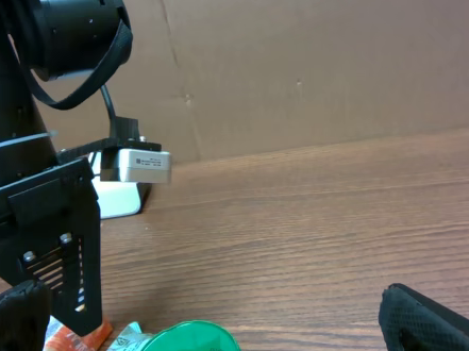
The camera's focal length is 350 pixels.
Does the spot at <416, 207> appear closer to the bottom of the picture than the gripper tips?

no

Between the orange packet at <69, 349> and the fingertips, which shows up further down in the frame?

the orange packet at <69, 349>

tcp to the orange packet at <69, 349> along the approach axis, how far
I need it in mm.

~123 mm

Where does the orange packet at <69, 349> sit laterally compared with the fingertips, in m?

0.122 m to the left

